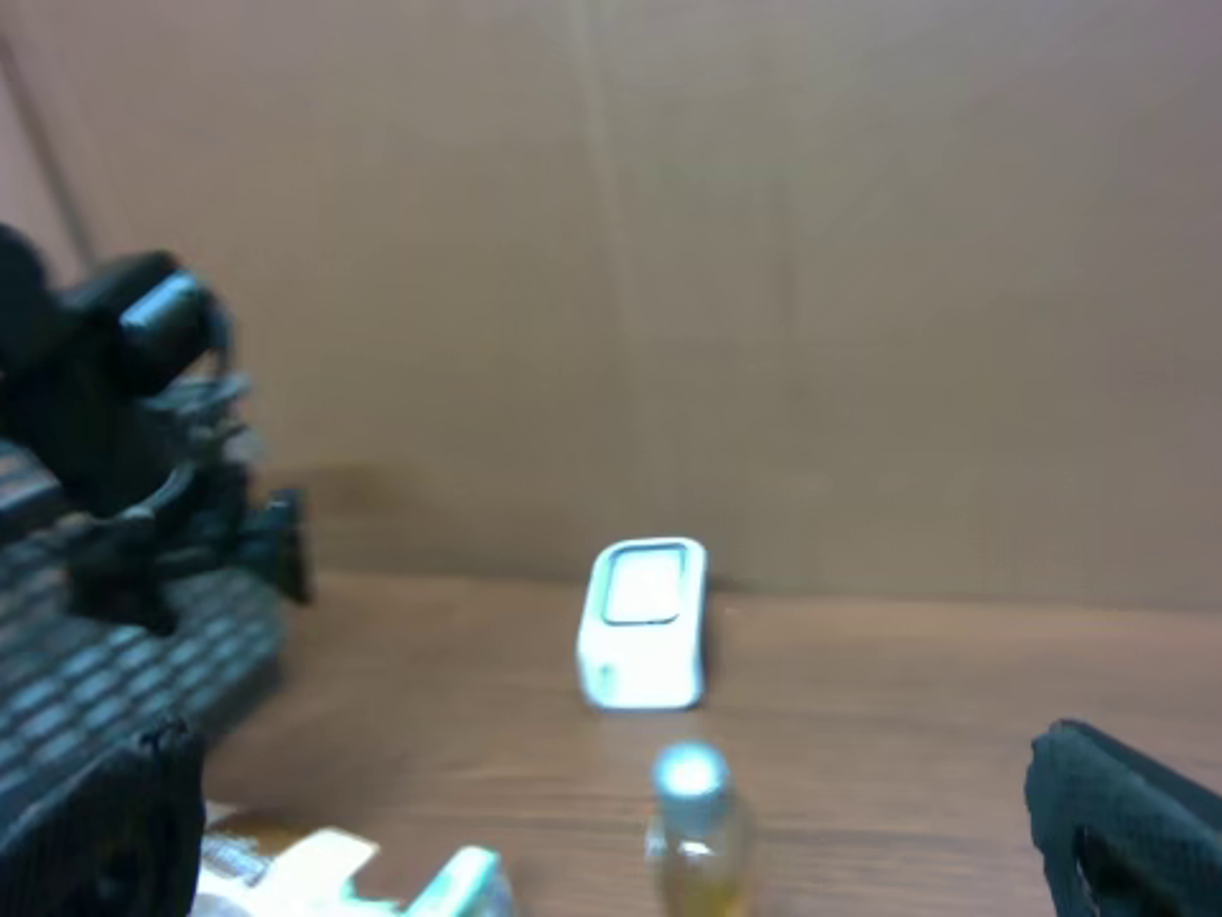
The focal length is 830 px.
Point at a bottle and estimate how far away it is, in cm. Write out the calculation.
Position in the image: (703, 818)
Endpoints: (650, 829), (752, 829)
Apparent size = 752 − 650 = 102 px
Real size ≈ 4.5 cm
Depth = focal length × real size / apparent size = 830 × 4.5 / 102 = 36.6 cm
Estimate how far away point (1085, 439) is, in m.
0.615
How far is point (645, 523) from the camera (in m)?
0.798
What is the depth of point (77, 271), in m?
0.973
